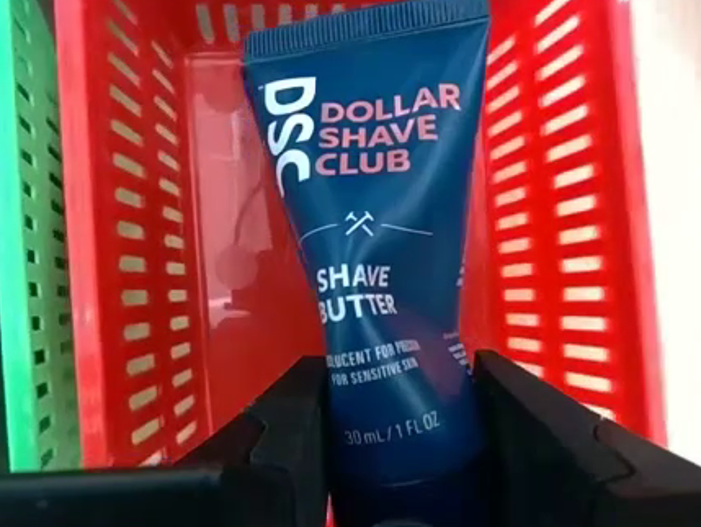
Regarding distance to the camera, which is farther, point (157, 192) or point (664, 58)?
point (664, 58)

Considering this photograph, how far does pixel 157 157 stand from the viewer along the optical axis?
131mm

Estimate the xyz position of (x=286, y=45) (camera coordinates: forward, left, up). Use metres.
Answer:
(0.091, 0.011, 0.037)

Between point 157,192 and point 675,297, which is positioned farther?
point 675,297

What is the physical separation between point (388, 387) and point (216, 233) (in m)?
0.09

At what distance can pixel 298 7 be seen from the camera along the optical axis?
14.0 centimetres

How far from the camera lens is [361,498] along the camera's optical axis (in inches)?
3.03

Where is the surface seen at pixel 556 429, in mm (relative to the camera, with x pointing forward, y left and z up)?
(70, -28, -22)

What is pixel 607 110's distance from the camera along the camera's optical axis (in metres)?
0.11

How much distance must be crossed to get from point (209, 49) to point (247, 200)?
0.04m

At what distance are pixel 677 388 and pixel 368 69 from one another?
15.2 centimetres

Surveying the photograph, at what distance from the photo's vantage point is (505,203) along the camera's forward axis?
14.8 cm

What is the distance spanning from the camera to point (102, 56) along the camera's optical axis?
10.7cm

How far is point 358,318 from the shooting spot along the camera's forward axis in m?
0.08

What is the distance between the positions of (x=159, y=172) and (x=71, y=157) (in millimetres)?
34

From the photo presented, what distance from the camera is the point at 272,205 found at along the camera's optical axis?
157 millimetres

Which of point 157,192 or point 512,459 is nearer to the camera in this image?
point 512,459
